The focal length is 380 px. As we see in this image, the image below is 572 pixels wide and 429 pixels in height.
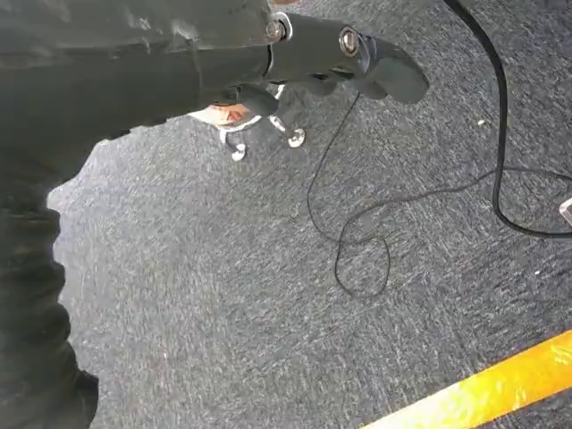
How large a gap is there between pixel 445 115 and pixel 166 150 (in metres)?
0.927

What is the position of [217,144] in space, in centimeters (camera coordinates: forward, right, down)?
(112.8, -19.3, -20.1)

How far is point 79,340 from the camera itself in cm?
127.9

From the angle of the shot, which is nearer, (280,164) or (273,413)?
(273,413)

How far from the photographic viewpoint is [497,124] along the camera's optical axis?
0.616 meters

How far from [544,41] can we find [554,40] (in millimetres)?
15

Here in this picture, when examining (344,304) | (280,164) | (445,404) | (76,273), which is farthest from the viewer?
(76,273)

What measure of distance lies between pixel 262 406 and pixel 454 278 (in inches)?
18.02

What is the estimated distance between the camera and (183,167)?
47.45 inches

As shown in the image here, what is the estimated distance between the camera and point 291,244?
2.727 ft

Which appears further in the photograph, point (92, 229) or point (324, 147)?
point (92, 229)

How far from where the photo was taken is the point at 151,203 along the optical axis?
1.263m

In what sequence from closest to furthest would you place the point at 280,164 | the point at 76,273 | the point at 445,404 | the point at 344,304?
the point at 445,404, the point at 344,304, the point at 280,164, the point at 76,273

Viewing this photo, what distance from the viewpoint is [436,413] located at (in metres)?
0.540

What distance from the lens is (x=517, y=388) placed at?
48.1cm

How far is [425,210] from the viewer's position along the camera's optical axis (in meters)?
0.652

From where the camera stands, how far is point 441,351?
1.849 feet

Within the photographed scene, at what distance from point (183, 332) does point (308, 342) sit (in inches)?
15.24

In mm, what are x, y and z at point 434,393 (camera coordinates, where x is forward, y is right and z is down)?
(552, 224, 270)

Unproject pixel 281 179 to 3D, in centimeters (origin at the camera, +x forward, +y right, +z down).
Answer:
(91.5, -0.9, -8.3)

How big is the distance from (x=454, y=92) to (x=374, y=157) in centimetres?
19.3

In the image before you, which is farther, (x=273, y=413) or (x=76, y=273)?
(x=76, y=273)

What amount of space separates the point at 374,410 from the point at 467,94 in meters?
0.576
